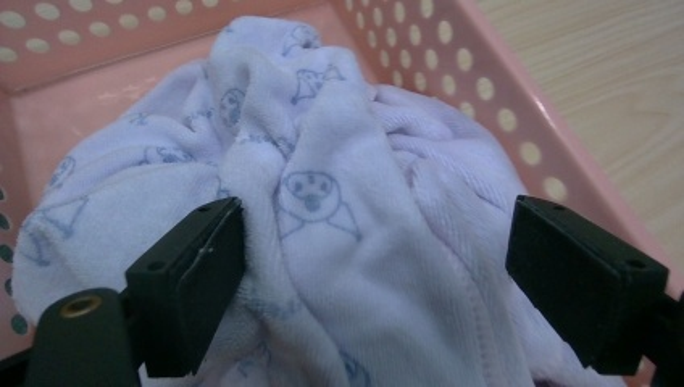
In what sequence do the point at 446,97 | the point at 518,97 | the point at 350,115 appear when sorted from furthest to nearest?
the point at 446,97 > the point at 518,97 > the point at 350,115

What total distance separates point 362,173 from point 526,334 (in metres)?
0.07

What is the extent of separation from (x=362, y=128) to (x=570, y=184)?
0.07 metres

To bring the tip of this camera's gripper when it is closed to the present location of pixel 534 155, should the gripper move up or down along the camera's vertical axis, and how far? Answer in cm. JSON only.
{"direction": "up", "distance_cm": 2.1}

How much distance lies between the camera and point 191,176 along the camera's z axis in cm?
10.0

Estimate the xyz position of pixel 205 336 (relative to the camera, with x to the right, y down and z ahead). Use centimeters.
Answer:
(-2.8, 2.9, 7.2)

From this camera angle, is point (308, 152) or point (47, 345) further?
point (308, 152)

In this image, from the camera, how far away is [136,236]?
92 mm

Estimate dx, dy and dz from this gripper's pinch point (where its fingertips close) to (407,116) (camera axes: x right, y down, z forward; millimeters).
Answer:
(17, -39, 28)

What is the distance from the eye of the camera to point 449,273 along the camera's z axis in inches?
4.07

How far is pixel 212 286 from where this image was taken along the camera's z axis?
0.07m

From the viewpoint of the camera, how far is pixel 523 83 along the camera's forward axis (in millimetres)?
122

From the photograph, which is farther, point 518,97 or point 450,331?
point 518,97

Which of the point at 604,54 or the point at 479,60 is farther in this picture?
the point at 604,54

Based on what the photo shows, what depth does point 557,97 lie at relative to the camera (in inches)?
8.99

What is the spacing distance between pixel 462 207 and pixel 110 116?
19.1 cm

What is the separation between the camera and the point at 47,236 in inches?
3.55

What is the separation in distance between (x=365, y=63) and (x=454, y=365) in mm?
174

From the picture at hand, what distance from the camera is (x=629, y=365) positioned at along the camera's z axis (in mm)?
65

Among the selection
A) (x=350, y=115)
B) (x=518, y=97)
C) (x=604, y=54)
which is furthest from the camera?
(x=604, y=54)

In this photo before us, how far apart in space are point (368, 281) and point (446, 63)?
0.337 feet

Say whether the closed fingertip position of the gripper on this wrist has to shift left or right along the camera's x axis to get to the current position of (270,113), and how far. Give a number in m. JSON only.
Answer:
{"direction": "left", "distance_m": 0.031}

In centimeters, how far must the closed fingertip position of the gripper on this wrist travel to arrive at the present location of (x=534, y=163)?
6.5

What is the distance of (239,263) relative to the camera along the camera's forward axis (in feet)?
0.29

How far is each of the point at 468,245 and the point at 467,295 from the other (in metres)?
0.02

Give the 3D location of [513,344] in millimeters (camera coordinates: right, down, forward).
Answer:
(47, 41, 94)

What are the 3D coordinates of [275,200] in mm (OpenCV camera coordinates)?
(-18, 2, 95)
